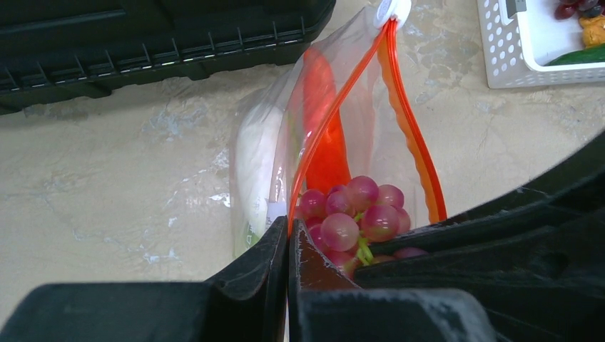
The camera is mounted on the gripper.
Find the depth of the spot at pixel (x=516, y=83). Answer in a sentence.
The estimated depth of the spot at pixel (x=516, y=83) from the camera is 0.369 m.

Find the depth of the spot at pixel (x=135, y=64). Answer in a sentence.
The estimated depth of the spot at pixel (x=135, y=64) from the camera is 0.265 m.

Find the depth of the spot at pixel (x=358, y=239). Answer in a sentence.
The estimated depth of the spot at pixel (x=358, y=239) from the camera is 0.145 m.

